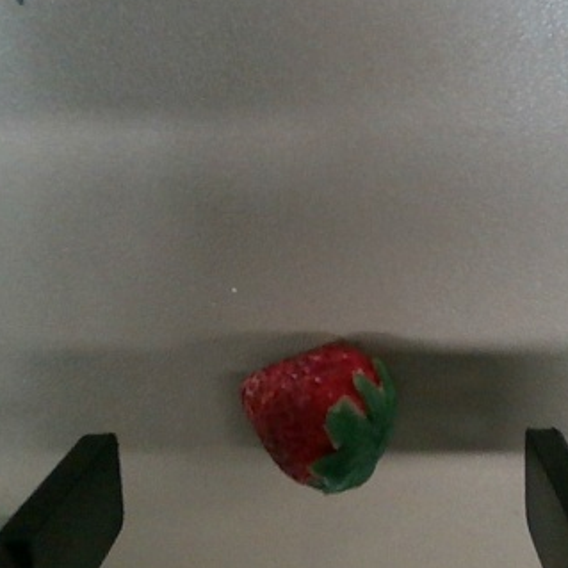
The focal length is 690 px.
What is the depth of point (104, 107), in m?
0.154
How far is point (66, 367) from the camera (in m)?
0.172
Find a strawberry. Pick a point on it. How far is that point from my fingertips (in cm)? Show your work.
Where the fingertips would meet: at (324, 444), depth ≈ 16.4 cm
Strawberry: at (319, 415), depth ≈ 15.1 cm
Forward = object depth − fingertip depth = 15.1 − 16.4 = -1.3 cm
Right of the fingertips ≈ 0.0 cm
Down from the fingertips ≈ -1.1 cm
Straight-line distance = √(forward² + right² + down²) = √((-1.3)² + 0.0² + (-1.1)²) = 1.7 cm
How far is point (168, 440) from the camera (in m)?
0.176
